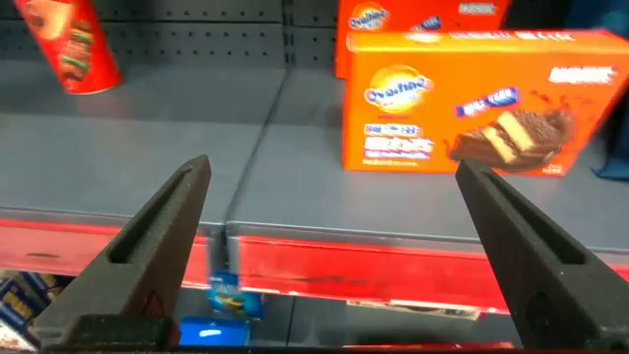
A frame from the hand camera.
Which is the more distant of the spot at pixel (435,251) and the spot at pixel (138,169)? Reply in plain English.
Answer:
That's the spot at pixel (138,169).
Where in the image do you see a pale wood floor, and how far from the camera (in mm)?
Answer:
No pale wood floor in view, so I can't say.
